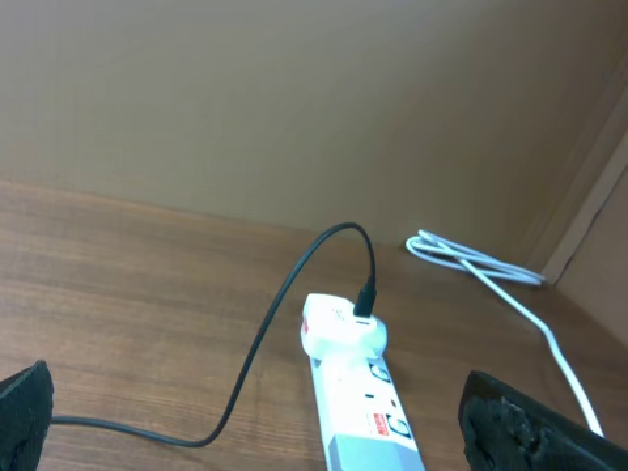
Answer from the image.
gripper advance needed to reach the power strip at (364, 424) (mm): 142
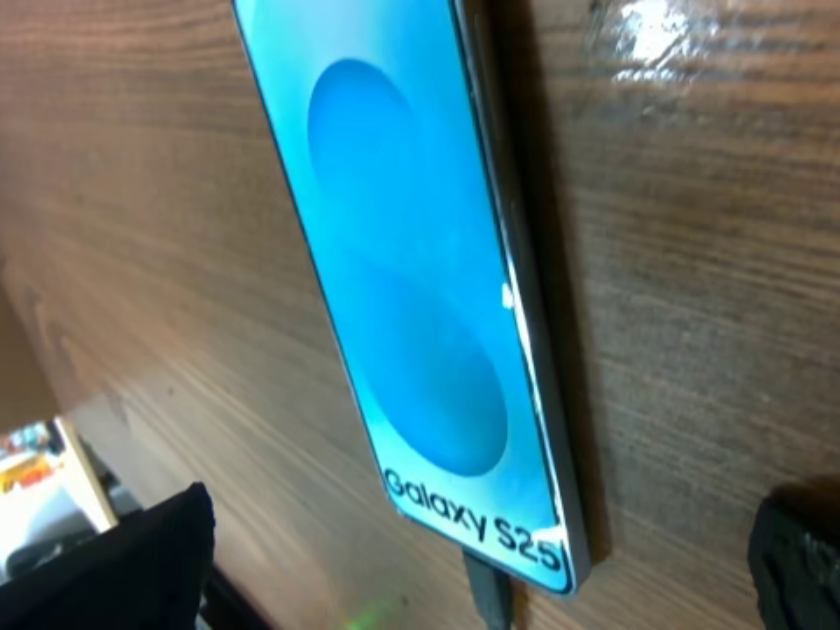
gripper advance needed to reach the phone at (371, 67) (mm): 38
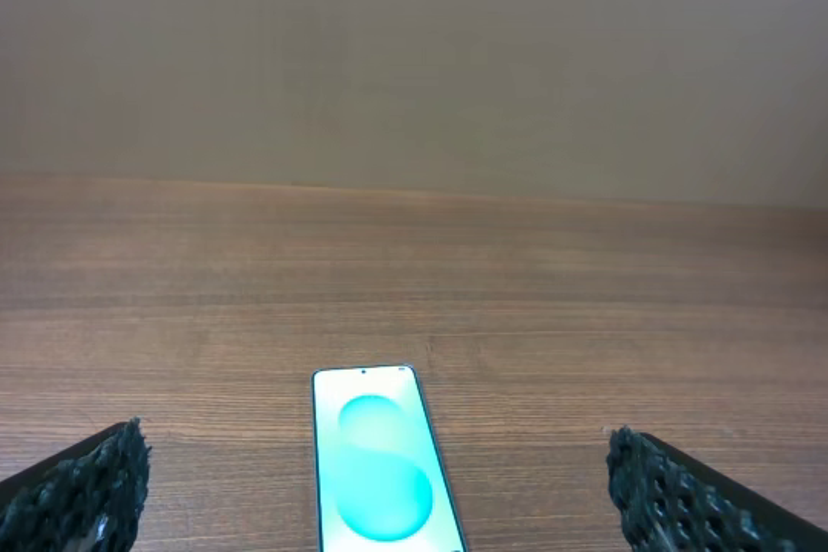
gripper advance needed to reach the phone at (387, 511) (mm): 102
